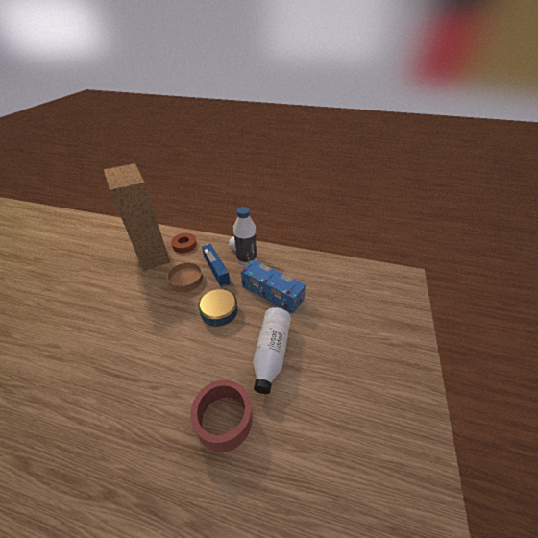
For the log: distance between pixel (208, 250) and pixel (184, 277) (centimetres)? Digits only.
9.2
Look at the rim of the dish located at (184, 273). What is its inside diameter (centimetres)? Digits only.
8.1
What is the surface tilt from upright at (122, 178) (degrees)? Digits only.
90
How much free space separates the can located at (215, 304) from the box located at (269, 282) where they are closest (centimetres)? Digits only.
4.9
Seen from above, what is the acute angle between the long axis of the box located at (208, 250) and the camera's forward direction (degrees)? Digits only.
28
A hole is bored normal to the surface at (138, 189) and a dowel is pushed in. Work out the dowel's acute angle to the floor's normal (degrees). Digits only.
89
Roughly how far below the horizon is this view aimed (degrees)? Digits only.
44
